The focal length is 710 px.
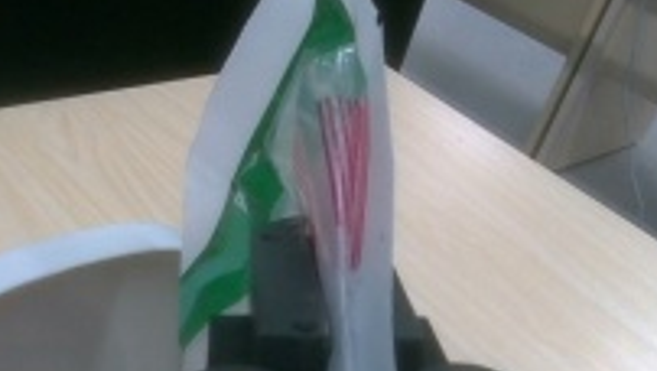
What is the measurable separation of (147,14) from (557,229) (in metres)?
0.72

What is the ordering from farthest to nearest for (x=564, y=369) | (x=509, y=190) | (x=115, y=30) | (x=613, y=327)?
(x=115, y=30) > (x=509, y=190) > (x=613, y=327) > (x=564, y=369)

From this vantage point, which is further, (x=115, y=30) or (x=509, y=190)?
(x=115, y=30)

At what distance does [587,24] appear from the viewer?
1.72 metres

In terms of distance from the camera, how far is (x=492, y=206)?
1.823 feet

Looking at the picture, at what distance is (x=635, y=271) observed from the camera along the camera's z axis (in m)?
0.53

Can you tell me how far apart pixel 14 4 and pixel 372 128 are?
38.36 inches

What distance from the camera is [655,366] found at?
44.7 cm

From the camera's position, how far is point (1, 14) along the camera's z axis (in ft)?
3.06

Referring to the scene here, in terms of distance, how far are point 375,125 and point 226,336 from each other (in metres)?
0.03

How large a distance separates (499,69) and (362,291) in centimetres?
207.2

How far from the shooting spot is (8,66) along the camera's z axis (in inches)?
38.35

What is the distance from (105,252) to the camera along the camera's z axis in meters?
0.14

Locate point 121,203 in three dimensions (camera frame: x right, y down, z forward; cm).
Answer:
(-13.3, 1.1, 44.3)

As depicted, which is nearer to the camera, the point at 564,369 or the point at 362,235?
the point at 362,235

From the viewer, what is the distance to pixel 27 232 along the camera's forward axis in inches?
15.70

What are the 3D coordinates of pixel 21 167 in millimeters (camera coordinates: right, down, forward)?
(-202, -12, 446)

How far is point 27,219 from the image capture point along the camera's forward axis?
1.336 ft

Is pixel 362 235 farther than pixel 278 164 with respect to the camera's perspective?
No

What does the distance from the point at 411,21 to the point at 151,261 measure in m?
1.35

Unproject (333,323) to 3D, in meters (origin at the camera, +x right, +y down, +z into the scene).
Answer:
(0.000, 0.016, 0.083)

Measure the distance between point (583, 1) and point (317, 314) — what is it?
1.78 metres

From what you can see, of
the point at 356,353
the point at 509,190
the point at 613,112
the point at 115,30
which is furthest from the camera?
the point at 613,112
